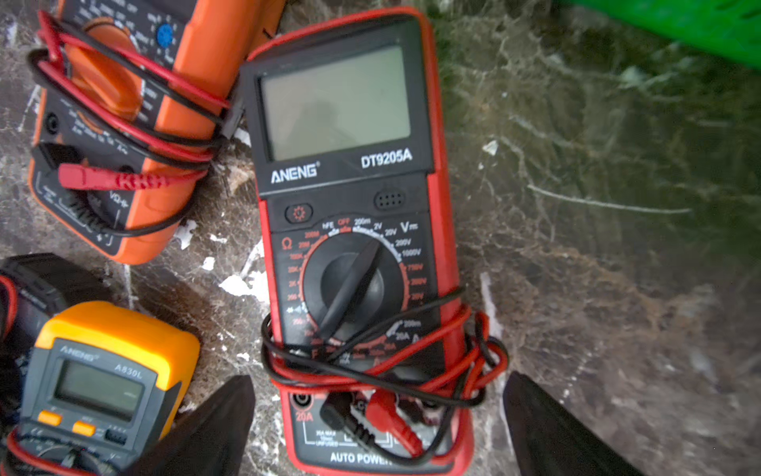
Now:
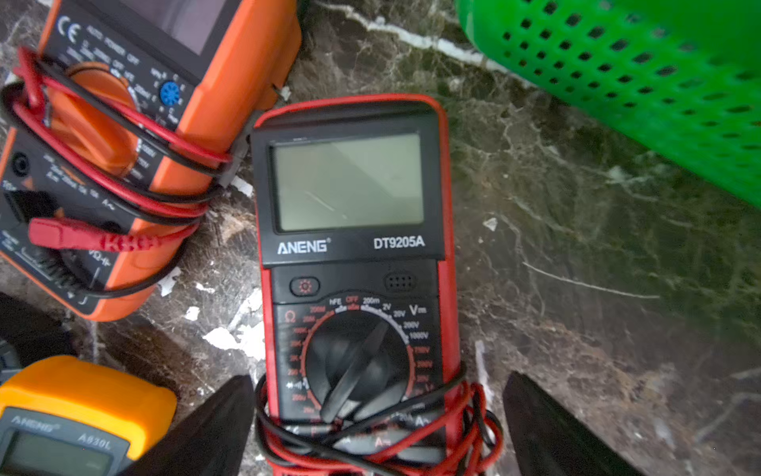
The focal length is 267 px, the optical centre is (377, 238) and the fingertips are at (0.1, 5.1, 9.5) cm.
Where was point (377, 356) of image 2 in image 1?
[369, 275]
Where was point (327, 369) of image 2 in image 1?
[323, 291]
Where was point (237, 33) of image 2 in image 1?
out of view
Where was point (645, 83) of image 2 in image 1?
out of view
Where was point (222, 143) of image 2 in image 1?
[219, 87]
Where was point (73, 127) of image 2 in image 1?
[88, 77]
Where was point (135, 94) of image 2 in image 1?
[136, 41]
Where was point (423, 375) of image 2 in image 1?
[418, 293]
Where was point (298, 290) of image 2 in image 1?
[292, 217]
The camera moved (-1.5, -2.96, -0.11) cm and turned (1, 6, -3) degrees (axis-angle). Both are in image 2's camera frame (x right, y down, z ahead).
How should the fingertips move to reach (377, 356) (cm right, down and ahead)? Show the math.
Same point in image 1: (369, 275)
Lens distortion: small
Without the rotation = (369, 275) rotated by (-1, -6, 3) degrees = (339, 279)
Shift in y = 279 - 356 = -77 px
Pixels from centre = 279 - 238 = 41 px
Depth = (focal length * move down - pixels from centre * move ahead) / shift = (267 * (-2.96) - 41 * (-0.11)) / (-77) = (-790.32 - (-4.51)) / (-77) = -785.81 / (-77) = 10.2 cm
Right of the camera ≈ 0.0 cm
Down from the camera ≈ 4.2 cm
Offset = (right, down, depth) - fingertips = (0.0, 4.2, 10.2) - (0.1, 5.1, 9.5) = (-0.1, -0.9, 0.7) cm
Between the fingers? maybe
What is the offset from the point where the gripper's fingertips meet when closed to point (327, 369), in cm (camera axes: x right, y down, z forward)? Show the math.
Same point in image 1: (323, 291)
Lens distortion: small
Without the rotation = (323, 291) rotated by (-1, -6, 3) degrees = (290, 294)
Shift in y = 294 - 369 = -75 px
Pixels from centre = 294 - 238 = 56 px
Depth = (focal length * move down - pixels from centre * move ahead) / shift = (267 * (-2.96) - 56 * (-0.11)) / (-75) = (-790.32 - (-6.16)) / (-75) = -784.16 / (-75) = 10.5 cm
Right of the camera ≈ -1.9 cm
Down from the camera ≈ 4.8 cm
Offset = (right, down, depth) - fingertips = (-1.9, 4.8, 10.5) - (0.1, 5.1, 9.5) = (-2.0, -0.3, 1.0) cm
Between the fingers? maybe
